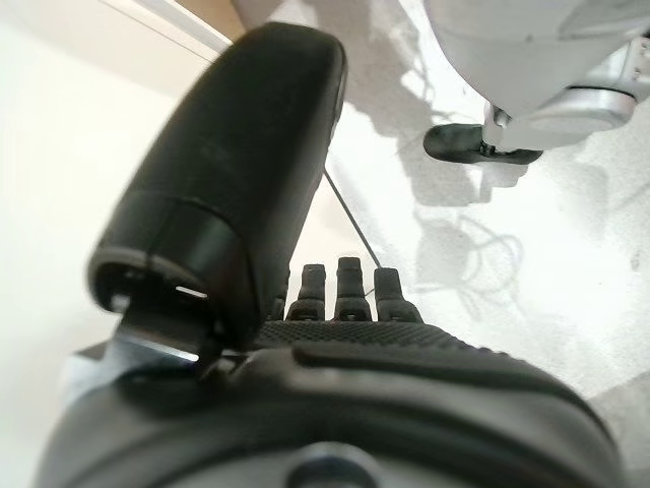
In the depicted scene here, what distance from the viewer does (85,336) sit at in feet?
0.63

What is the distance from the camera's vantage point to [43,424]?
155mm

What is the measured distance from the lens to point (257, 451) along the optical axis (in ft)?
0.16

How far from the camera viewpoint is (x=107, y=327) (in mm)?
206
